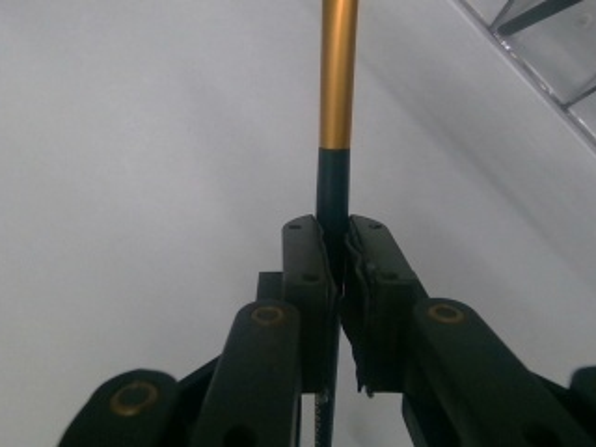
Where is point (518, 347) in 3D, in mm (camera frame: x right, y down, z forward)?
(85, 48, 156)

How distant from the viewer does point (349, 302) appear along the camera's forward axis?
87 millimetres

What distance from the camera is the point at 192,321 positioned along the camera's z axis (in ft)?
0.547

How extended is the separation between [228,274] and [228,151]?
5.1cm

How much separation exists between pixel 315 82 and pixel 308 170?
37 millimetres

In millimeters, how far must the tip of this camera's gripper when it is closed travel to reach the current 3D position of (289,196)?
57

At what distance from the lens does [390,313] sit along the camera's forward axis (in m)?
0.072

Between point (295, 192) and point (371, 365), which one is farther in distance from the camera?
point (295, 192)

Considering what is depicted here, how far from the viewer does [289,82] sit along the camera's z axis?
0.551 ft

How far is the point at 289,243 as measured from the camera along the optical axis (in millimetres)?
85

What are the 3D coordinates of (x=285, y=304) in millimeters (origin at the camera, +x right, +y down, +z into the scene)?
(-2, 14, 70)

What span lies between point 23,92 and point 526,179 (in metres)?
0.216

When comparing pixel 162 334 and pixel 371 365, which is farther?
pixel 162 334

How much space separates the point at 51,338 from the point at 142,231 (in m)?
0.060

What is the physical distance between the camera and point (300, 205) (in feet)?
0.542

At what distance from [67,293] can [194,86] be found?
0.103 meters

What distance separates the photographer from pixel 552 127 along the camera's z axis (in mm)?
159

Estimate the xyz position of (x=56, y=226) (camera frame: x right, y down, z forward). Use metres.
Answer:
(-0.104, 0.001, 0.173)

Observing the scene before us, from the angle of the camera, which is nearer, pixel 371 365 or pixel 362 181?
pixel 371 365

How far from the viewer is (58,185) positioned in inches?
6.85

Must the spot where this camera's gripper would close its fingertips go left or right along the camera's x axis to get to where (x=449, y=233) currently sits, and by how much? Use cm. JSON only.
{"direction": "right", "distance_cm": 5.2}

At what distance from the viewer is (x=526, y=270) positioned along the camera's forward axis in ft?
0.515

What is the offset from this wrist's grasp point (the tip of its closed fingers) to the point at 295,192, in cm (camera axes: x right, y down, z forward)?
(-0.9, -1.9, 5.3)

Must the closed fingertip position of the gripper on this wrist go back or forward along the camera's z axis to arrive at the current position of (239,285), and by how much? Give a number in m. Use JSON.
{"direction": "forward", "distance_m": 0.053}
